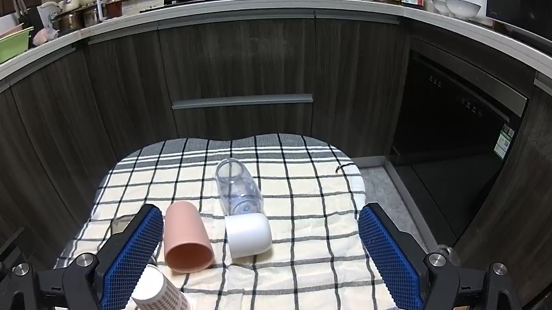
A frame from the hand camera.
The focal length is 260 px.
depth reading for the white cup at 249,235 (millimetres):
348
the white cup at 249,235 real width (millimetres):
65
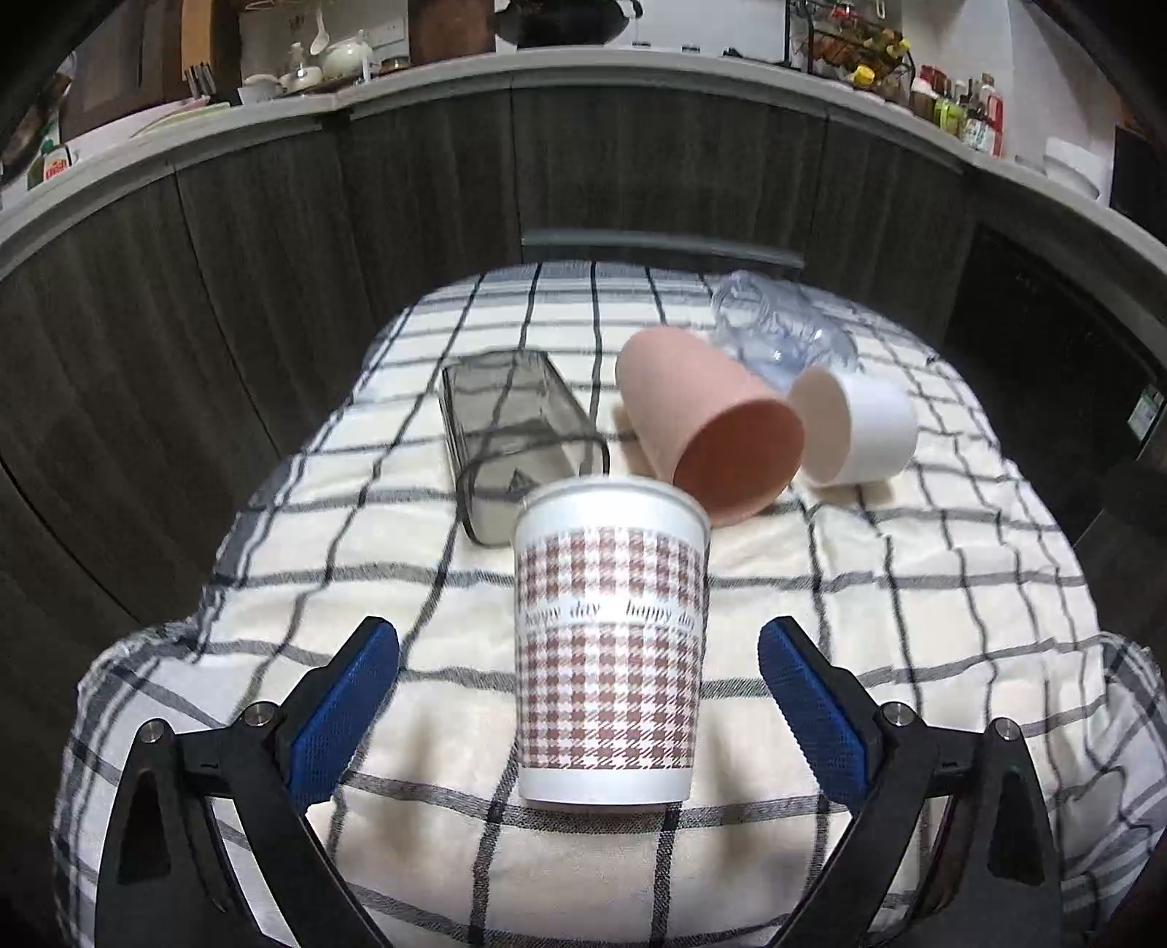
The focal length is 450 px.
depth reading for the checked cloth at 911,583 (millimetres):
185
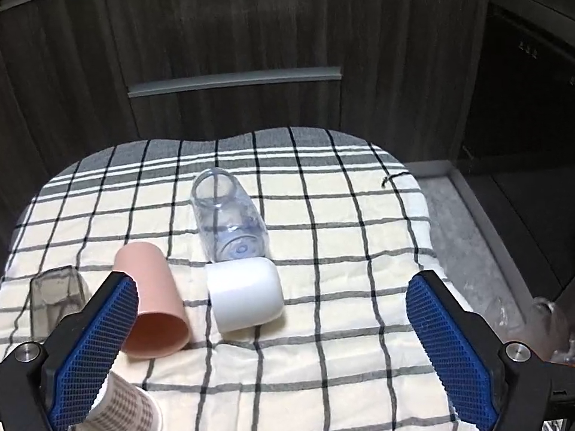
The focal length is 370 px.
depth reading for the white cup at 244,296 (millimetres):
311
